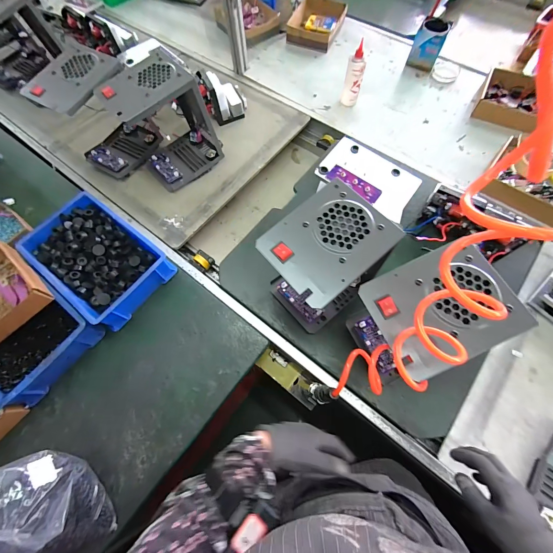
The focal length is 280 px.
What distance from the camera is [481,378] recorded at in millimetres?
586

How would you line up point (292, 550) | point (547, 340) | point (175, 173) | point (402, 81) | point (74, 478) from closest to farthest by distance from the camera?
1. point (292, 550)
2. point (74, 478)
3. point (547, 340)
4. point (175, 173)
5. point (402, 81)

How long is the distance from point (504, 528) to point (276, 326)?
0.44m

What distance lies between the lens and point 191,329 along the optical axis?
63.2 cm

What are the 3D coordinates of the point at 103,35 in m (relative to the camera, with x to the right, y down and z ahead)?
(-0.632, -0.880, 1.018)

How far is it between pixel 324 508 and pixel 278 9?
4.933ft

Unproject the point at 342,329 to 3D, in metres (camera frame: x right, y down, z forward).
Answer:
(0.145, 0.116, 0.614)

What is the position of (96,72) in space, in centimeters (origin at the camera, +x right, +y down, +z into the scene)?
(-41.5, -47.0, 64.5)

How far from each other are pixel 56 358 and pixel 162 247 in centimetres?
32.8

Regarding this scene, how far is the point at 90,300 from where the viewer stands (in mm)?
620

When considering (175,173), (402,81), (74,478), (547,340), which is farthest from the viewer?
(402,81)

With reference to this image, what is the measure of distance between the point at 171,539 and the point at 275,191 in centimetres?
81.8

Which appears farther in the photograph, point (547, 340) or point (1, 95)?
point (1, 95)

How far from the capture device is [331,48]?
107.0 centimetres

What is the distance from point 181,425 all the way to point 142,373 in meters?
0.14

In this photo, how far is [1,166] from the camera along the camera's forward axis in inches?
34.65

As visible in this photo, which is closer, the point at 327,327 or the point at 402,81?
the point at 327,327

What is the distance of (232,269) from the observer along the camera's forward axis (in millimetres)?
674

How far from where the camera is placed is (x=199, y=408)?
57.1 centimetres

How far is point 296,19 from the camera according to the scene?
3.554ft

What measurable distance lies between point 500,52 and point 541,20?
15.7 cm

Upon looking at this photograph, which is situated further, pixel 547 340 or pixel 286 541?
pixel 547 340

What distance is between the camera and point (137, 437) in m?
0.55
